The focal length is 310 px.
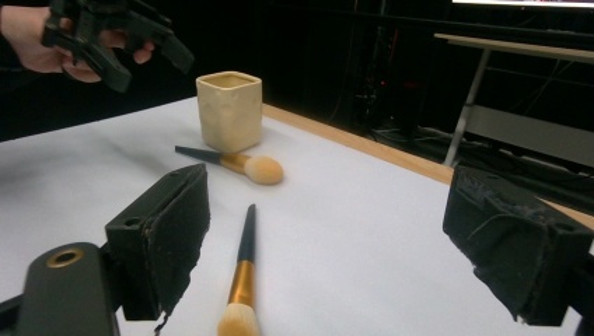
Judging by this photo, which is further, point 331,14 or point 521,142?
point 521,142

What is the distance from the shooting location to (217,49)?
1386mm

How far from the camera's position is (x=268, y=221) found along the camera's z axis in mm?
356

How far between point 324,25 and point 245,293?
4.287 ft

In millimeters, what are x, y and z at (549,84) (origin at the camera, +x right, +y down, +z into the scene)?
(1289, -422, 1537)

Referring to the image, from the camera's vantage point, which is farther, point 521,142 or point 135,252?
point 521,142

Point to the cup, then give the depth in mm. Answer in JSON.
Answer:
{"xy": [230, 109], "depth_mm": 443}

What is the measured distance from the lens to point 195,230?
3.29 inches

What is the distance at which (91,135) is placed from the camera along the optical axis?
0.52 m

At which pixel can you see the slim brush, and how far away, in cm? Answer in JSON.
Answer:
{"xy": [243, 269], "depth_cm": 27.5}

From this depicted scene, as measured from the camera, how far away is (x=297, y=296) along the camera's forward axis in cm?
27.2

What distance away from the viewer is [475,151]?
196.1cm

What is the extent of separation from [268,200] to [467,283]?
9.20 inches

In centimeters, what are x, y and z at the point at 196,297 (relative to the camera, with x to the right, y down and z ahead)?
(-8.7, 11.4, 26.5)

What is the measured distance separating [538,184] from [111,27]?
206.9 centimetres

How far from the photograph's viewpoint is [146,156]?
0.47 m

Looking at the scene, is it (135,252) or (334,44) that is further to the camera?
(334,44)

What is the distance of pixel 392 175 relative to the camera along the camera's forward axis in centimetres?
46.0

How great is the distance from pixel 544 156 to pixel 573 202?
38.1 cm
